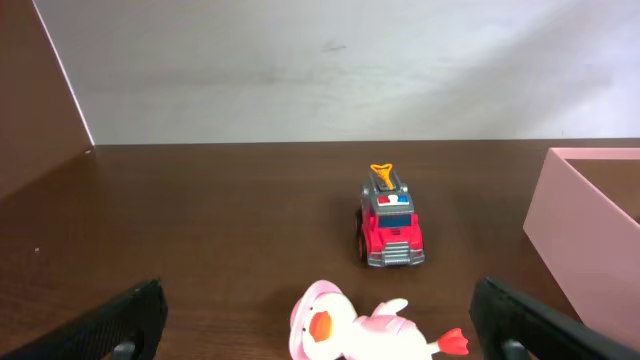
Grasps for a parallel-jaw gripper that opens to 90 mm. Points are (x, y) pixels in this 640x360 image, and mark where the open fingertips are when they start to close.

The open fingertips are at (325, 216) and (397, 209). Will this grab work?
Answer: No

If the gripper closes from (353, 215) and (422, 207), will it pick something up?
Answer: Yes

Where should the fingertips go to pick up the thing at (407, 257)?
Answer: [[357, 215], [423, 210]]

